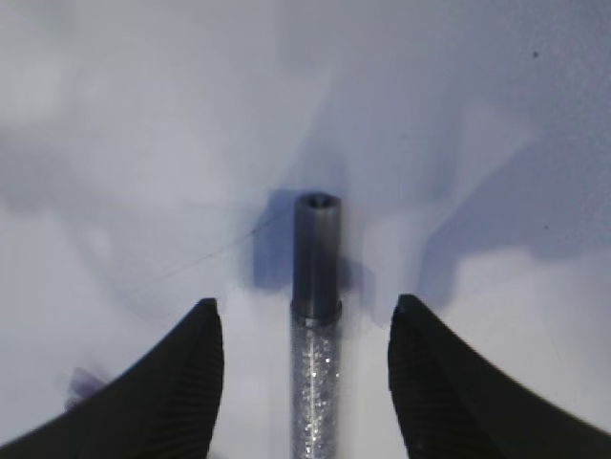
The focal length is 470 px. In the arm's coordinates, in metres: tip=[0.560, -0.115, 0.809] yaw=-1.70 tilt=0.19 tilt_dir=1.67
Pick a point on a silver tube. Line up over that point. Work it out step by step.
Silver tube: pixel (315, 334)
Where the gripper would land: (303, 310)
Offset right in the picture ≈ 0.004 m
Offset up in the picture ≈ -0.006 m
Picture right, in the arm's axes = (cos(yaw), sin(yaw)) = (cos(-1.70), sin(-1.70)) = (-0.129, -0.992)
Picture up, in the arm's axes = (-sin(yaw), cos(yaw)) = (0.992, -0.129)
Move = offset right * picture right + offset up * picture up = 0.004 * (-0.129, -0.992) + (-0.006) * (0.992, -0.129) = (-0.006, -0.003) m
Target = tip + move = (0.560, -0.115) + (-0.006, -0.003) = (0.554, -0.118) m
Distance to move = sqrt((-0.006)^2 + (-0.003)^2) = 0.007 m
Lined up to begin with (within 0.02 m)? 0.007 < 0.02, so yes
